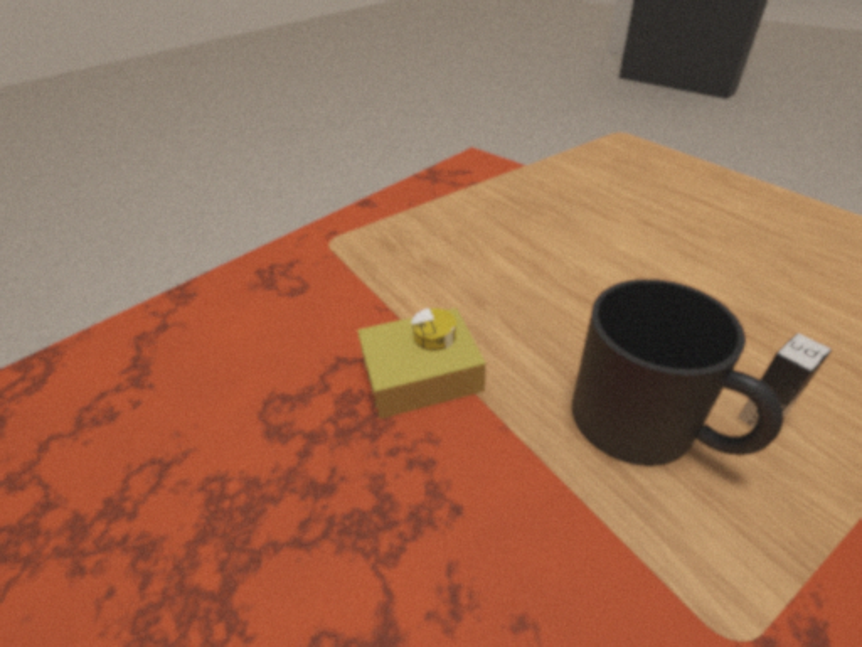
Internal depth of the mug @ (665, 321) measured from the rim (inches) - 2.7 inches
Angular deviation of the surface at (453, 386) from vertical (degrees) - 0 degrees
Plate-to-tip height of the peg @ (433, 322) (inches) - 0.5 inches
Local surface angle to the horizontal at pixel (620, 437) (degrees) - 90 degrees
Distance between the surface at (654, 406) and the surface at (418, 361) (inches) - 5.2 inches
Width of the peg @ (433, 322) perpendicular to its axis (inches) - 1.1 inches
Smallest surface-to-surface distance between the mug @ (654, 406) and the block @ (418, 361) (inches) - 2.1 inches
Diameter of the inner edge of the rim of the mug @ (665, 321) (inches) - 2.6 inches
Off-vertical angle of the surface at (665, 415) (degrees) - 0 degrees
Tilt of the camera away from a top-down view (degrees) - 48 degrees
